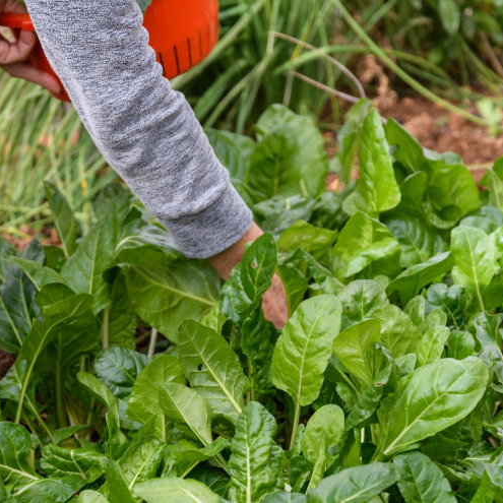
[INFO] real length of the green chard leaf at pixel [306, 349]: 12 centimeters.
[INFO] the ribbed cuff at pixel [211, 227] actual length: 10 centimeters.
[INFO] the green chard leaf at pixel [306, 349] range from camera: 126 centimeters.
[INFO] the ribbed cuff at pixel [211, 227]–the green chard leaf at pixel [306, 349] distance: 20 centimeters.
